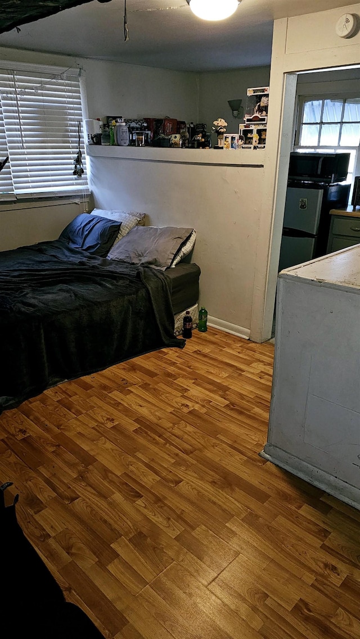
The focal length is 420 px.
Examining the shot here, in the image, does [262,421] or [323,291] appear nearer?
[323,291]

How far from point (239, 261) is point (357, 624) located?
2.51 meters

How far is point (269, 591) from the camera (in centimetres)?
150

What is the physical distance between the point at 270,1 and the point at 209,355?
7.38ft

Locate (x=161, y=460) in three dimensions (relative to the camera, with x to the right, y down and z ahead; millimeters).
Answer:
(-93, 716, 2150)

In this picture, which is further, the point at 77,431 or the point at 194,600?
the point at 77,431

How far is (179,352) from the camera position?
3299 millimetres

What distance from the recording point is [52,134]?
409 cm

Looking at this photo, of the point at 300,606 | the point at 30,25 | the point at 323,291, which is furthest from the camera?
the point at 30,25

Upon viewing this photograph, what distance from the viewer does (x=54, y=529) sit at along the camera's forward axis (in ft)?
5.75

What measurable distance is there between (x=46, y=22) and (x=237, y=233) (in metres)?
1.95

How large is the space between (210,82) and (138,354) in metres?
3.70

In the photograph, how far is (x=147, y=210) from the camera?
404cm

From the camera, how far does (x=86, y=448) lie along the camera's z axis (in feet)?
7.32

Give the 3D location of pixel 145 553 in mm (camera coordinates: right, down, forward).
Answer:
(-135, 917, 1649)

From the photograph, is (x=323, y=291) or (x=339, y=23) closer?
(x=323, y=291)

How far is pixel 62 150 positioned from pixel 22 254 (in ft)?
3.94

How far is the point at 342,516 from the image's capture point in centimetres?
182

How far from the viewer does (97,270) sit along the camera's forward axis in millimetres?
3395

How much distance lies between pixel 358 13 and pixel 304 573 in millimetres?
2841

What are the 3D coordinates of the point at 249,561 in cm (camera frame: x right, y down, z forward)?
(27, 93, 162)

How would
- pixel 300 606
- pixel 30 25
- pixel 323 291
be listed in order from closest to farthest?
pixel 300 606 < pixel 323 291 < pixel 30 25

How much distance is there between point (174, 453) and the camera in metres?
2.19
